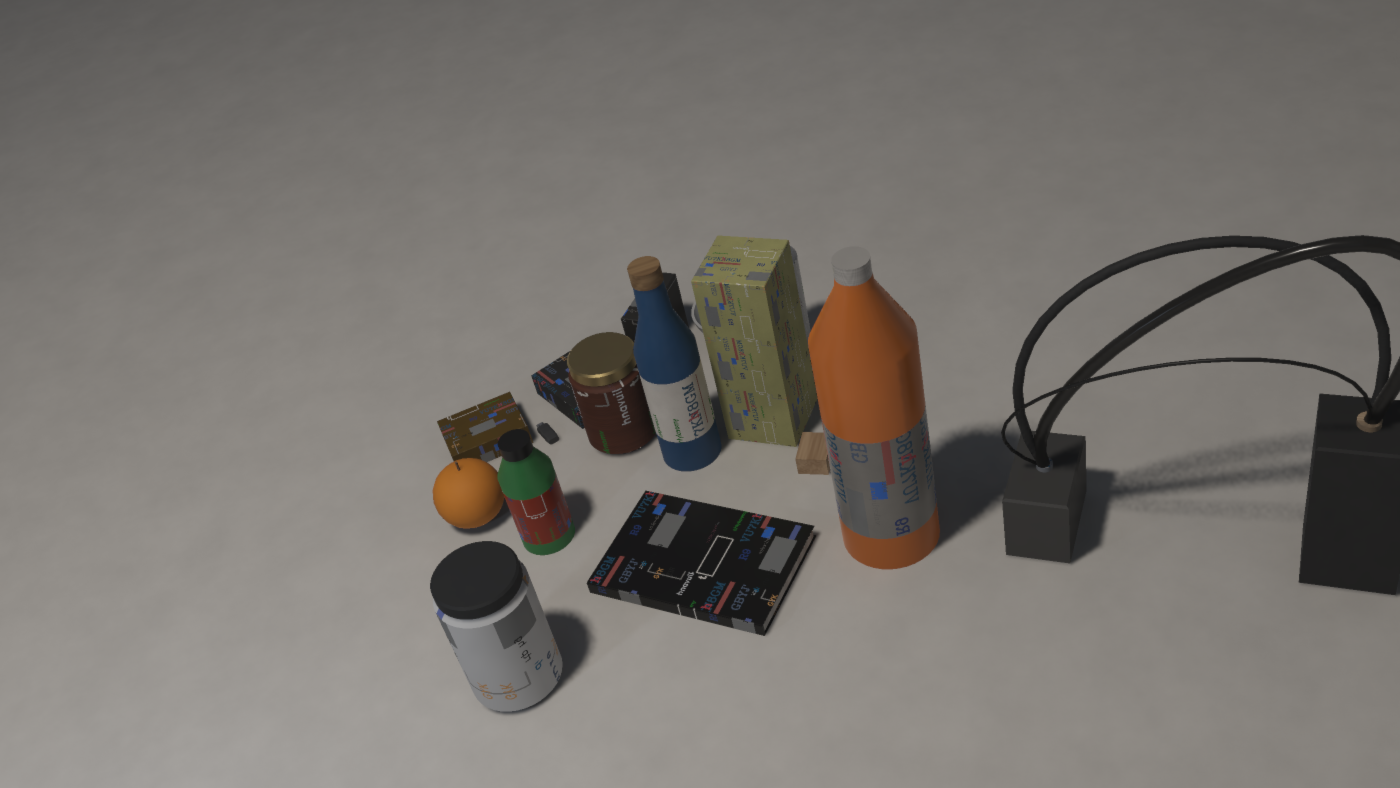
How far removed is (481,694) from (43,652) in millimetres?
485

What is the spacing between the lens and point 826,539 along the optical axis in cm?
131.1

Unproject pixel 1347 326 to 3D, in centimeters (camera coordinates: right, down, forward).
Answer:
(63.0, -6.6, 139.2)

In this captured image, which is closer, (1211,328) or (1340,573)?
(1340,573)

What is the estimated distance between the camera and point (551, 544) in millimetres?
1355

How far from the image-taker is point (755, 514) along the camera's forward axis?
1.332 meters

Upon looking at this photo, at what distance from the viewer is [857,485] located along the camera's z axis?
1.209 meters

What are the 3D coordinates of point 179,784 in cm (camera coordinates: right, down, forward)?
(-45.0, 33.8, 123.8)

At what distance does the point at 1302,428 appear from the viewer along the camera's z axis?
1.303 meters

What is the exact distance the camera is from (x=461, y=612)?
1144 millimetres

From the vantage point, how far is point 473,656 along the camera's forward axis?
1.177m

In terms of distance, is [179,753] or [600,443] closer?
[179,753]

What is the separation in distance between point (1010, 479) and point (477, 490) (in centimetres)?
50.1

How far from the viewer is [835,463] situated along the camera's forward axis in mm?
1214

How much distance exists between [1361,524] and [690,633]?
55.3cm

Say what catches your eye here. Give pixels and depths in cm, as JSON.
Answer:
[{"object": "jar", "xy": [610, 393], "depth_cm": 139.1}, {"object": "box", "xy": [481, 428], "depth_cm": 148.2}]

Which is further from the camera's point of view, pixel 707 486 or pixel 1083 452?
pixel 707 486

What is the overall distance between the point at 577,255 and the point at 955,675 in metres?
0.778
